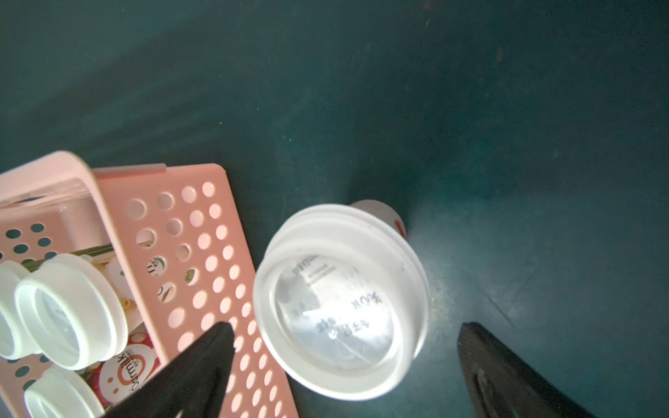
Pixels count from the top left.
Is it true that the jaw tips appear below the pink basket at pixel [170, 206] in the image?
yes

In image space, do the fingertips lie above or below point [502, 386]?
above

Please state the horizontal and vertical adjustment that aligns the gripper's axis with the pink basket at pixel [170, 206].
left: 0.096 meters; up: 0.028 meters

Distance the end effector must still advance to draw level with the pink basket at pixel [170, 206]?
0.054 meters

